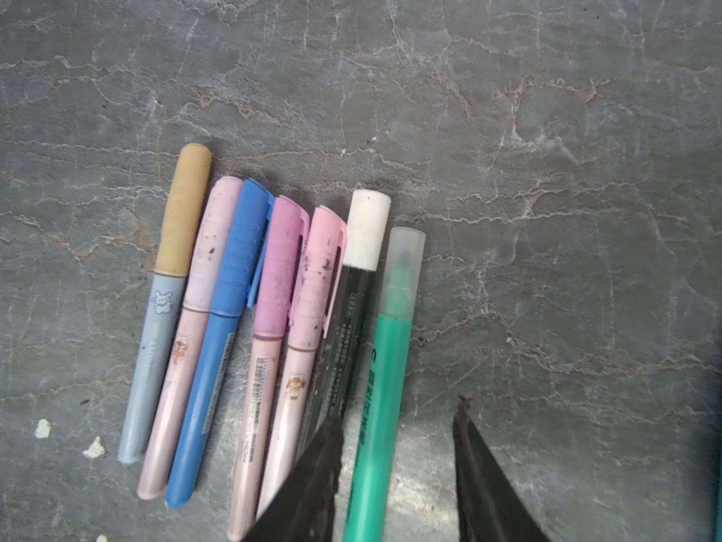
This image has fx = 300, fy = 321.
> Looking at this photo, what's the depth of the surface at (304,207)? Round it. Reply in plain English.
Looks like 15 centimeters.
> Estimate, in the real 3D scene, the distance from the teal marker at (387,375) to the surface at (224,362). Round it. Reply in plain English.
It comes to 7 centimeters.
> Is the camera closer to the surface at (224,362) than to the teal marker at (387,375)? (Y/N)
N
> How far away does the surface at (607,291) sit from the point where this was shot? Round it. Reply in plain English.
The depth is 12 centimeters.
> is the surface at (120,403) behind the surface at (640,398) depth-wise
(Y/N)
Y
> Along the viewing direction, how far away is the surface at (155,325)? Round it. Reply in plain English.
Depth: 15 centimeters.
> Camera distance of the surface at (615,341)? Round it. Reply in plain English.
Roughly 12 centimeters.
